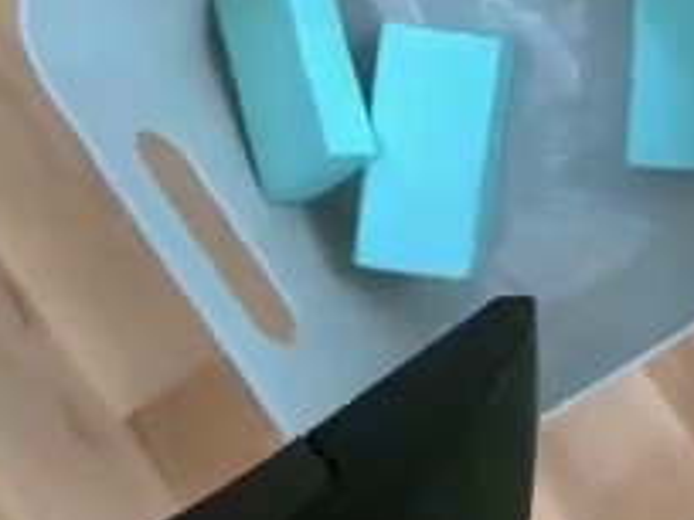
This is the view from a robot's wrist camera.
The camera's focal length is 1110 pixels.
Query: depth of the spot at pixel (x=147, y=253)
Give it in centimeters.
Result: about 33.7 cm
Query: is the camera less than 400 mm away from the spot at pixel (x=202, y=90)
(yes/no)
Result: yes
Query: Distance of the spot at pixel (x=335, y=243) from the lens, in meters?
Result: about 0.304 m
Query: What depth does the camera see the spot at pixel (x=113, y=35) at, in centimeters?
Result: about 26.7 cm
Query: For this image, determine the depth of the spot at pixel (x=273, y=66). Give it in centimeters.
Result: about 27.9 cm
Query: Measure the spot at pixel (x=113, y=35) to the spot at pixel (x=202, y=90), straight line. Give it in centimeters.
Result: about 3.1 cm
